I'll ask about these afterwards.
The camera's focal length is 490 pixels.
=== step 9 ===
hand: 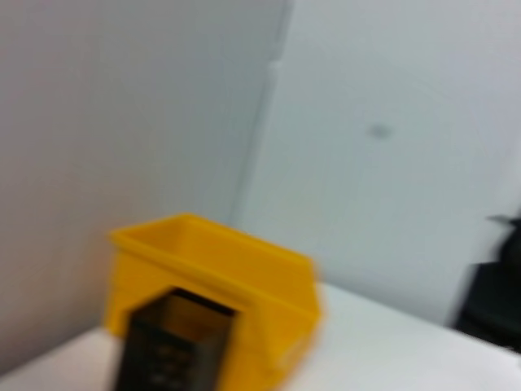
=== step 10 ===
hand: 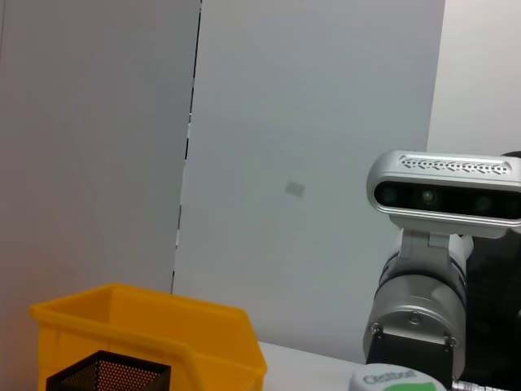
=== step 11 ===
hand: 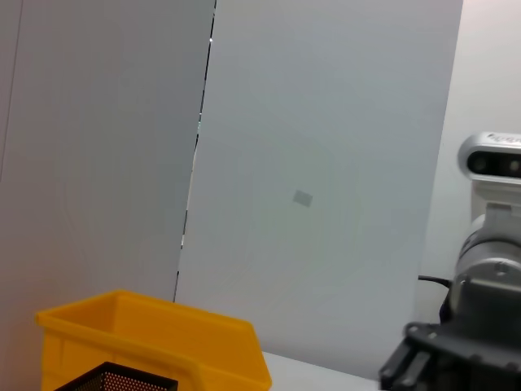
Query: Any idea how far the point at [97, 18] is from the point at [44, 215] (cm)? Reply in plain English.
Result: Estimated: 23.3 cm.
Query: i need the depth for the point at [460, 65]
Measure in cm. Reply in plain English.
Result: Looks like 187.9 cm.
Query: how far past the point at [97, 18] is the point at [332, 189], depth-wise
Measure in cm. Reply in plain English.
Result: Roughly 23.6 cm farther from the camera.
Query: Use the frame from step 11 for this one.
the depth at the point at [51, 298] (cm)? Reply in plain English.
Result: Roughly 57.4 cm from the viewpoint.
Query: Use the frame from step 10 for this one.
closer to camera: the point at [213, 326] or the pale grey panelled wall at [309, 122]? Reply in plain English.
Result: I'd say the point at [213, 326].
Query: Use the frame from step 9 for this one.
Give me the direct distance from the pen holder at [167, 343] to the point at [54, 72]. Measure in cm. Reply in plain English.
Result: My estimate is 25.9 cm.
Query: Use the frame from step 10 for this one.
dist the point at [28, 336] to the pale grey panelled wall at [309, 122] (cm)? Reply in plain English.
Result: roughly 51.5 cm
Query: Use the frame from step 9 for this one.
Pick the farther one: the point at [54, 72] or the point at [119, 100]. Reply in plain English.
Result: Farther: the point at [119, 100]
